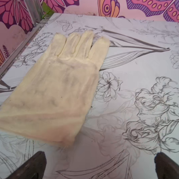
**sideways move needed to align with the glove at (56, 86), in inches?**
3.0 in left

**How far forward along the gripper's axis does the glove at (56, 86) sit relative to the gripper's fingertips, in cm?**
12.0 cm

